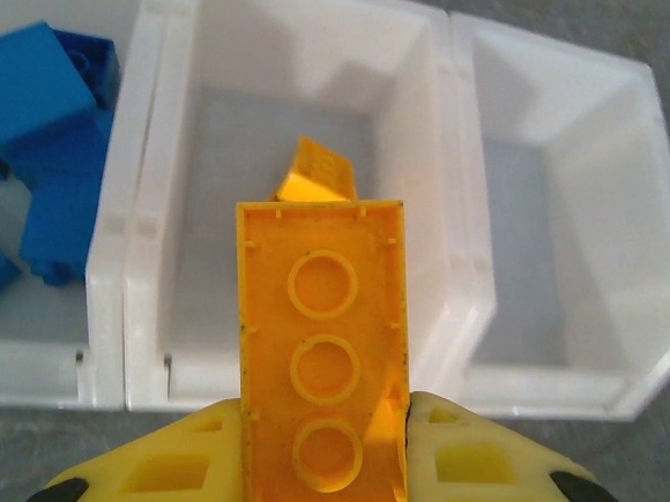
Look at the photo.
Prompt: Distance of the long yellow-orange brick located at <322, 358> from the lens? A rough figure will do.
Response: 3 inches.

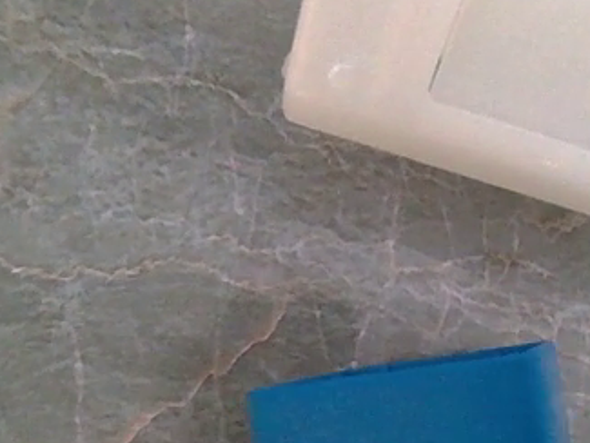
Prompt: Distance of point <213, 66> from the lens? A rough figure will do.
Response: 4 inches.

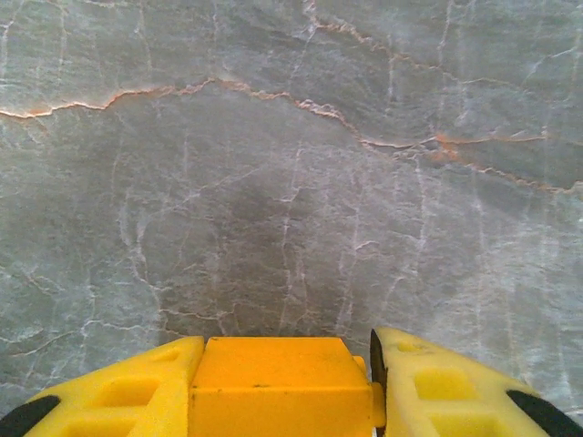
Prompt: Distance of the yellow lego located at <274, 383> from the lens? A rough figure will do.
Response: 3 inches.

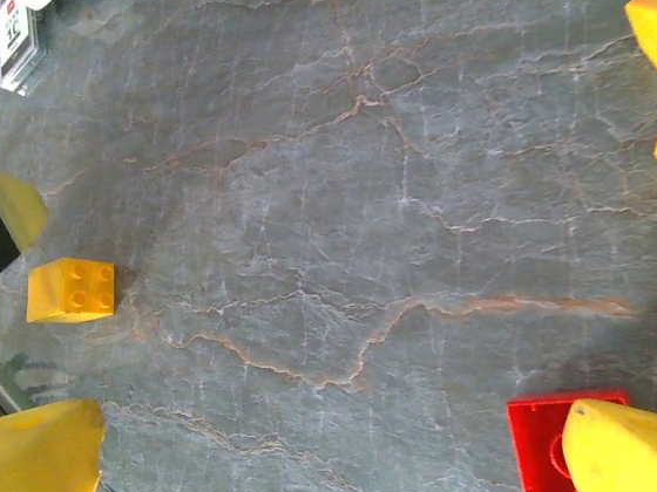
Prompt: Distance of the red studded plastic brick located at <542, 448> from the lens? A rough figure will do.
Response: 5 inches.

